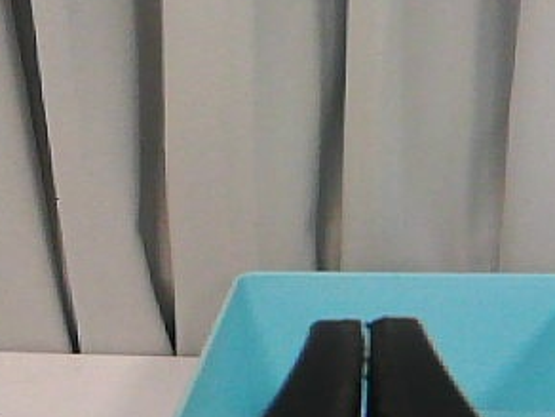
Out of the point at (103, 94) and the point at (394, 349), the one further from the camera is the point at (103, 94).
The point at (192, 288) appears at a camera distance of 708 millimetres.
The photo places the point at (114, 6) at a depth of 631 millimetres.
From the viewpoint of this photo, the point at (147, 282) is 720 millimetres away.
